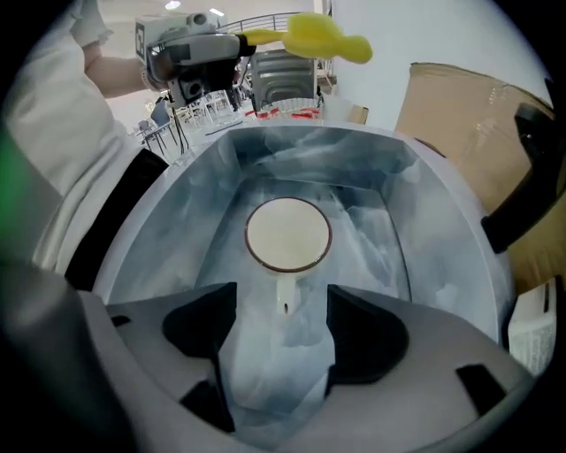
Operator: Depth of the point at [366, 217] from the viewer?
Robot: 9.4 inches.
Operator: Could you tell me how far apart the point at [309, 206] and the point at [315, 132] really are?
Robot: 6.5 inches.
Operator: What distance separates the point at [250, 149] from the camera?
Robot: 9.8 inches.
Operator: Which is nearer to the camera, would you say: the point at [303, 103] or the point at [309, 206]?
Robot: The point at [309, 206].
Operator: Depth of the point at [298, 123] from the viewer?
Robot: 8.1 inches.
